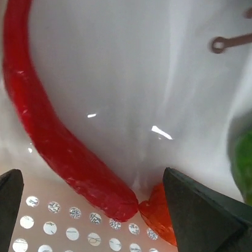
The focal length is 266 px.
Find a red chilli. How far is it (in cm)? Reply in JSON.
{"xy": [40, 113], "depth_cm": 14.4}
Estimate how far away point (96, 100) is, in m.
0.150
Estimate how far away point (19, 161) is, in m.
0.178
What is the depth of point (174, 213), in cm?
12.8
